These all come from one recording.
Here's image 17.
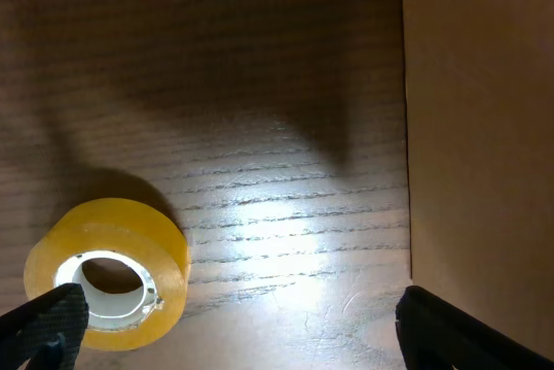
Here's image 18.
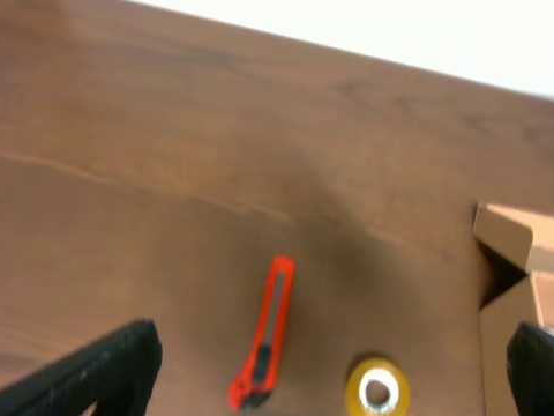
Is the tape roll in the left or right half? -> right
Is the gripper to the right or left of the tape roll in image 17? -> right
